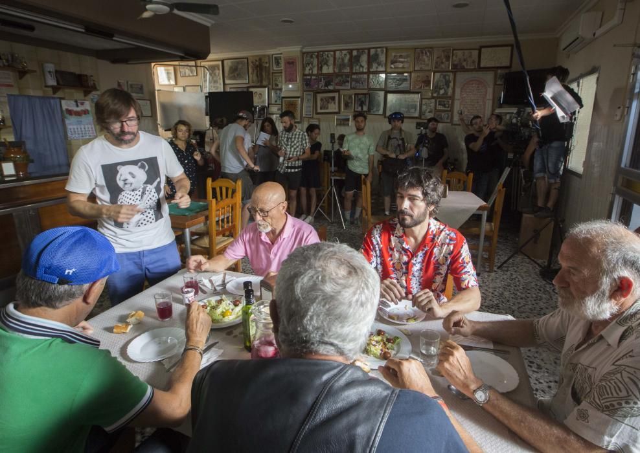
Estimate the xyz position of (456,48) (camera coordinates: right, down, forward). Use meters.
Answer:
(2.48, -3.23, 6.62)

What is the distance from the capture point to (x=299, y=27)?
234 inches

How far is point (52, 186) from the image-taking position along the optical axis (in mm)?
3900

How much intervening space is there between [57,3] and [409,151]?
4.76 metres

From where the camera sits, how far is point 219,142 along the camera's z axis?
5406mm

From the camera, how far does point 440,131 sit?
7.07 m

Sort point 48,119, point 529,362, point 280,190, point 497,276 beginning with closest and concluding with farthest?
point 280,190
point 529,362
point 497,276
point 48,119

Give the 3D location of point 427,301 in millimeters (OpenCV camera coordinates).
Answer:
(430, 299, 1455)

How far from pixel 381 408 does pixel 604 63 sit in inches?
187

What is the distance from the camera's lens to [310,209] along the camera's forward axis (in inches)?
244

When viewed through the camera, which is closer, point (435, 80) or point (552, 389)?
point (552, 389)

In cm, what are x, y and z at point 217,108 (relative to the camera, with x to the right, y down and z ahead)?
(-214, -247, 761)

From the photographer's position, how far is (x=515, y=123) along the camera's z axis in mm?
5660

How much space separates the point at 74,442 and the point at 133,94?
6.37 meters

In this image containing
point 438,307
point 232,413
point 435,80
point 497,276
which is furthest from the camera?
point 435,80

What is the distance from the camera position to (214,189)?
6.21 metres

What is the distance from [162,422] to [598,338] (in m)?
1.25

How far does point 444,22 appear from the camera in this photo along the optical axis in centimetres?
555

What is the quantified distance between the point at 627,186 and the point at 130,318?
367 centimetres

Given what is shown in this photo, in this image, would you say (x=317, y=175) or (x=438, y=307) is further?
(x=317, y=175)

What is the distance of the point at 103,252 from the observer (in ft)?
3.45

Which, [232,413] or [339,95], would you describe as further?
[339,95]

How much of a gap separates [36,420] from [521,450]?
3.82ft
